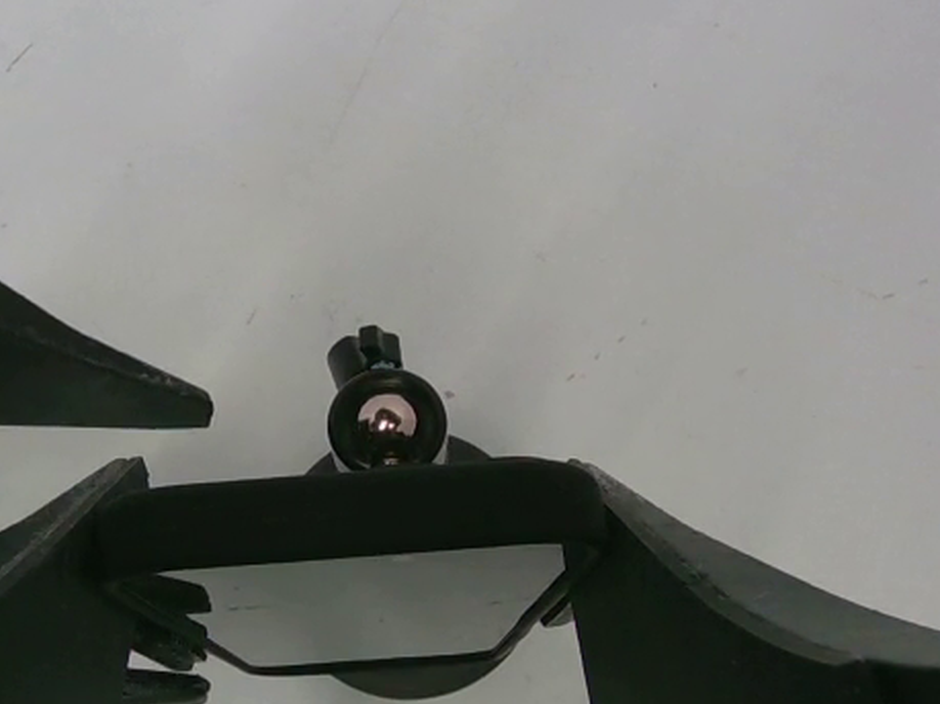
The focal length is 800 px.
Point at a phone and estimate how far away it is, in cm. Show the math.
Position in the image: (349, 510)
Edge pixels: (125, 588), (596, 551)
Size in pixels = √((596 − 125)² + (588 − 551)²) = 472 px
True size ≈ 6.9 cm
Distance from the camera = focal length × true size / size in pixels = 800 × 6.9 / 472 = 11.7 cm
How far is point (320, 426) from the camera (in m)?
0.372
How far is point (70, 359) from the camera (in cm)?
17.9
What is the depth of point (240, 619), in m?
0.145
